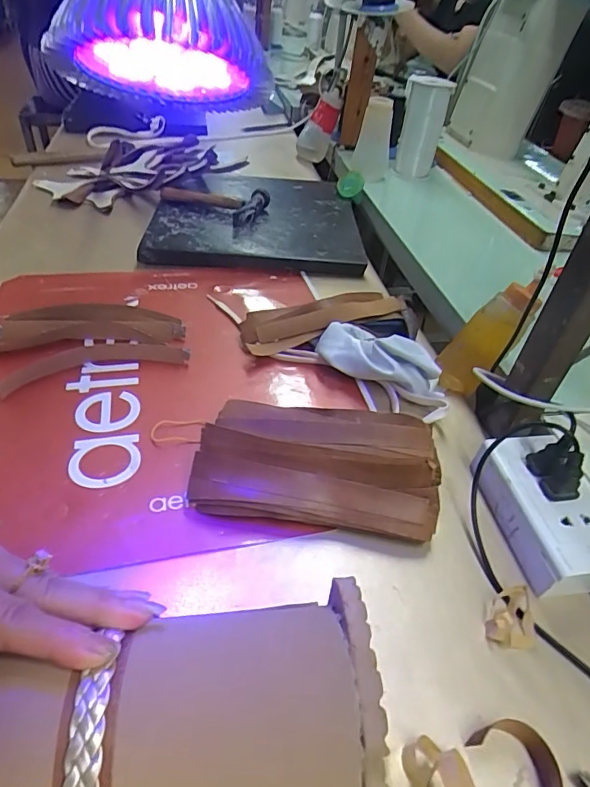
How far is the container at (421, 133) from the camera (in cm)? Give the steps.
Edge pixels: (433, 77), (404, 178)
Real size ≈ 19.2 cm
Apparent size = √((433 − 404)² + (178 − 77)²) = 105 px
Focal length ≈ 480 px
Depth = focal length × real size ÷ apparent size = 480 × 19.2 ÷ 105 = 87.8 cm
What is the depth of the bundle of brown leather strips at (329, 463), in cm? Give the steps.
Edge pixels: (197, 450), (440, 483)
Real size ≈ 19.5 cm
Apparent size = √((440 − 197)² + (483 − 450)²) = 245 px
Depth = focal length × real size ÷ apparent size = 480 × 19.5 ÷ 245 = 38.2 cm
